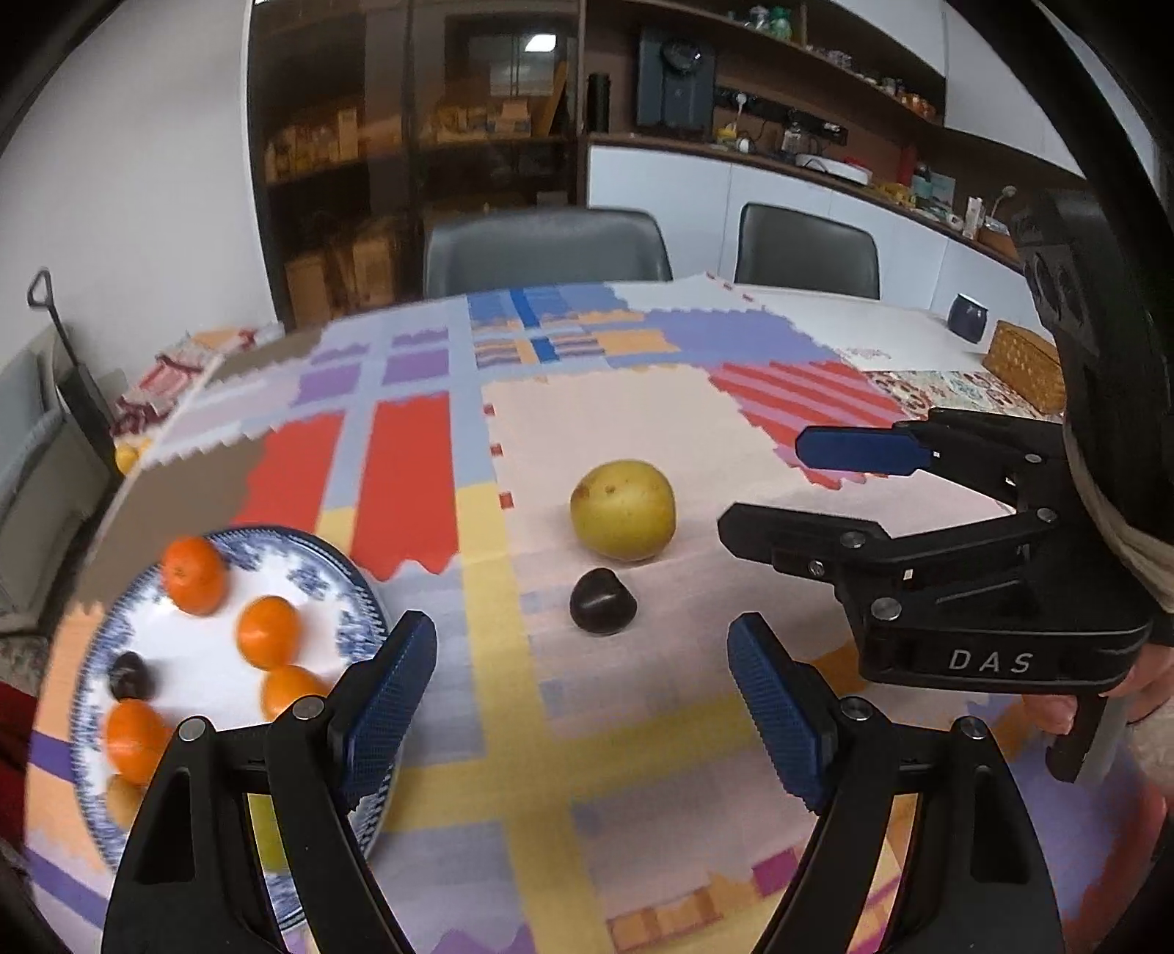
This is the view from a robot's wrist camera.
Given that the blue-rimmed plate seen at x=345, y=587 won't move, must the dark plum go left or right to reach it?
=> Left
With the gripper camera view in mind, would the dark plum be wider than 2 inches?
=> No
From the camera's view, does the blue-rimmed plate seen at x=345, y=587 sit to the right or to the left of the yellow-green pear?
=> Left
